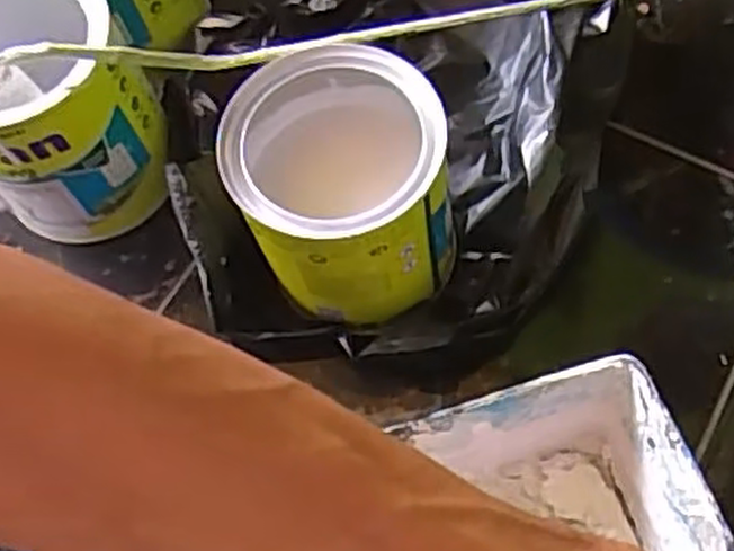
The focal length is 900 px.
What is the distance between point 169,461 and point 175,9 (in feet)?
1.295

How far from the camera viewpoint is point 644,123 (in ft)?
1.784

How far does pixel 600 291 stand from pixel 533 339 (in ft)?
0.160

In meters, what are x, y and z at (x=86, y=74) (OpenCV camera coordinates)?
(-0.136, -0.099, 0.457)

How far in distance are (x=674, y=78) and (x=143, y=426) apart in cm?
43.5

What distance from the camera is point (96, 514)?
0.792ft

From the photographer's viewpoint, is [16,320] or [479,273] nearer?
[16,320]

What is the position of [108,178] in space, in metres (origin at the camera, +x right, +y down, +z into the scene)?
(-0.137, -0.053, 0.504)

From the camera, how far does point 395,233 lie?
41.0 centimetres

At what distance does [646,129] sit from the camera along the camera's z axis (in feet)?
1.778

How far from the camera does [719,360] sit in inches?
18.68

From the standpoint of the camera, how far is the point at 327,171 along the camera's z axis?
507 mm

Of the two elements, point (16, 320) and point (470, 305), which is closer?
point (16, 320)

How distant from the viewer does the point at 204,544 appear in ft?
0.817

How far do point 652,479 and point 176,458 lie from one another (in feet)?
0.845

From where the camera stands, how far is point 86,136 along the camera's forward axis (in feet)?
1.566

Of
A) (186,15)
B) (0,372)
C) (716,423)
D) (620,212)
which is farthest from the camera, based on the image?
(186,15)

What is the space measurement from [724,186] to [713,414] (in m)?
0.139

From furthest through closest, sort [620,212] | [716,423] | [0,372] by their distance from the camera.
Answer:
[620,212] → [716,423] → [0,372]

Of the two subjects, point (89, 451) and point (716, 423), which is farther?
point (716, 423)

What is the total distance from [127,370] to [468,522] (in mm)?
111

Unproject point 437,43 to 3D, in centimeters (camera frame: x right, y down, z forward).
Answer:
(4.5, -14.6, 55.8)

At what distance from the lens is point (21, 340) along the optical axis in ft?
0.740
